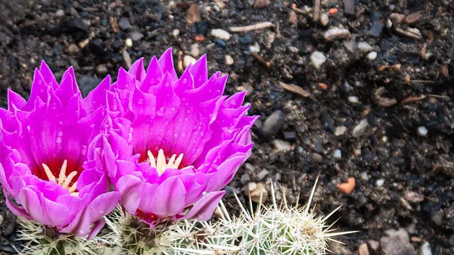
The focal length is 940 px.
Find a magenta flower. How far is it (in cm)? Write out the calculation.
Position in the image: (175, 139)
Edges: (165, 219), (170, 49)
Span in the image = sqrt((170 - 165)^2 + (219 - 49)^2) = 170 px
Actual span: about 6.3 cm
Depth = focal length * actual span / span in the image = 940 * 6.3 / 170 = 34.8 cm
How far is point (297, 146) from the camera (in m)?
0.487
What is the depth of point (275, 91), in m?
0.491
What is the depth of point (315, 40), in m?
0.503
